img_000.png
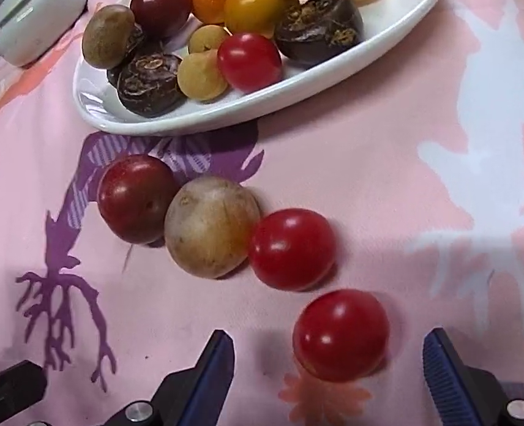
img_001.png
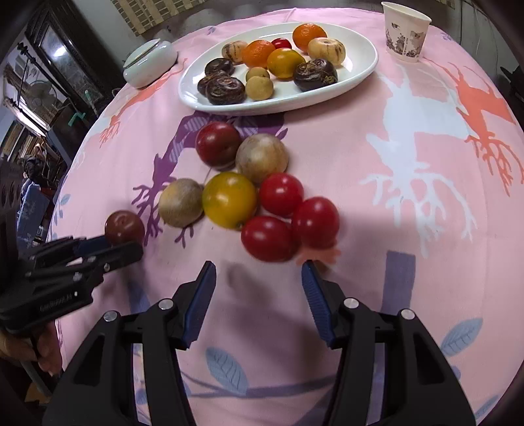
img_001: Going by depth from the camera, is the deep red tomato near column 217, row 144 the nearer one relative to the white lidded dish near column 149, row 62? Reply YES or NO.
YES.
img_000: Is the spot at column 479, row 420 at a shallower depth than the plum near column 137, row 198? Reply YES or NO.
YES.
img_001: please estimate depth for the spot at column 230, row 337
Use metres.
The z-distance from the camera to the spot at column 230, row 337 is 0.124 m.
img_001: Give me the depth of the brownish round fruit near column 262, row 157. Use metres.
The range from the camera to the brownish round fruit near column 262, row 157 is 0.136 m.
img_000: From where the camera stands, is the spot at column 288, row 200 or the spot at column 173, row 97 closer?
Comparing how far the spot at column 288, row 200 and the spot at column 173, row 97 are from the camera, the nearer is the spot at column 288, row 200.
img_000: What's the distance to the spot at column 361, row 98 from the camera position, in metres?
Measured from the camera, the spot at column 361, row 98 is 0.173 m away.
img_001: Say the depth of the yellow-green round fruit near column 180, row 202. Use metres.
The yellow-green round fruit near column 180, row 202 appears at a camera distance of 0.143 m.
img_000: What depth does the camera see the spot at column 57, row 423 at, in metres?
The camera depth at the spot at column 57, row 423 is 0.161 m.
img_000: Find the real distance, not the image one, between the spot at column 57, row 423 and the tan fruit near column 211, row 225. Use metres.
Measured in 3D, the distance from the spot at column 57, row 423 to the tan fruit near column 211, row 225 is 0.146 m.
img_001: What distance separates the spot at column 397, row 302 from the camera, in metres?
Relative to the camera, the spot at column 397, row 302 sits at a depth of 0.100 m.
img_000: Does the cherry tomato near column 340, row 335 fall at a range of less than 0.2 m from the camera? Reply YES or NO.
YES.
